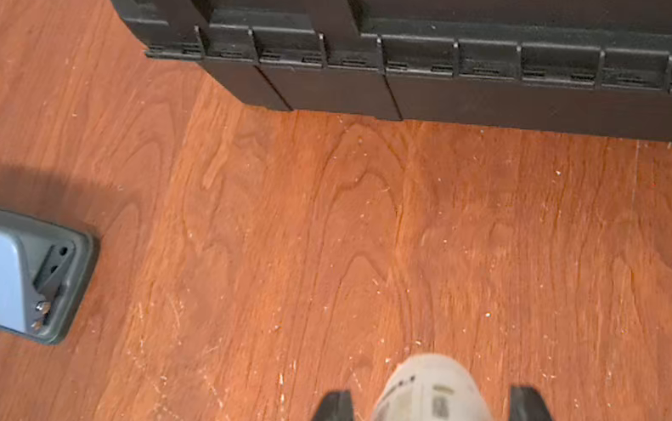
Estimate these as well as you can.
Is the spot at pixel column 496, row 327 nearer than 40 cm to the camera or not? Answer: yes
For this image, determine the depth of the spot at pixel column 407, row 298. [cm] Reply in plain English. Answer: The range from the camera to the spot at pixel column 407, row 298 is 31.2 cm.
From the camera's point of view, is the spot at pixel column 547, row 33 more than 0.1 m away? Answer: yes
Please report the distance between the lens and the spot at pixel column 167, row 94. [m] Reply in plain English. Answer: The spot at pixel column 167, row 94 has a depth from the camera of 0.391 m.
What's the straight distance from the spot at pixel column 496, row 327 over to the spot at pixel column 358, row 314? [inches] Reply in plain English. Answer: The Euclidean distance from the spot at pixel column 496, row 327 to the spot at pixel column 358, row 314 measures 2.9 in.
